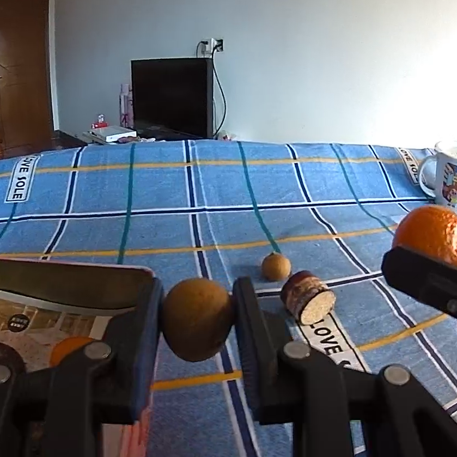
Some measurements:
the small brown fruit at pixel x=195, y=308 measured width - 2.4 cm.
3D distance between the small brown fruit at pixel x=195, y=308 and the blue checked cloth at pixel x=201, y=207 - 30.2 cm.
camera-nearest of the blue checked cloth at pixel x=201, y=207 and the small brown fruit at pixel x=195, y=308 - The small brown fruit.
